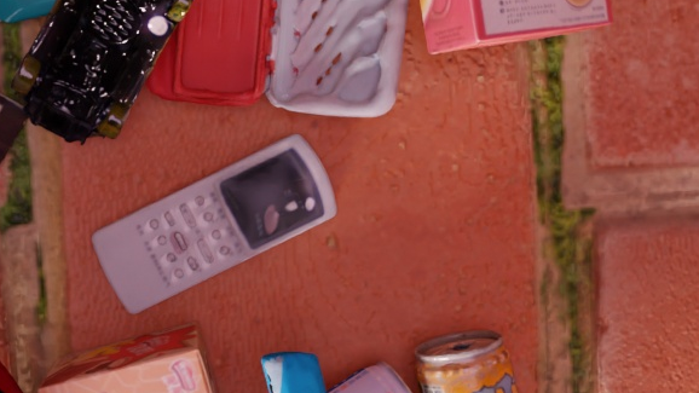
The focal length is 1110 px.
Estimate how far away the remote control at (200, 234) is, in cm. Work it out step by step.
Edges: (107, 279), (326, 171)
Real span across the line of sight: about 15.1 cm
Span in the image = sqrt((326 - 107)^2 + (279 - 171)^2) = 244 px
Distance from the camera = focal length * real span / span in the image = 1110 * 15.1 / 244 = 68.7 cm
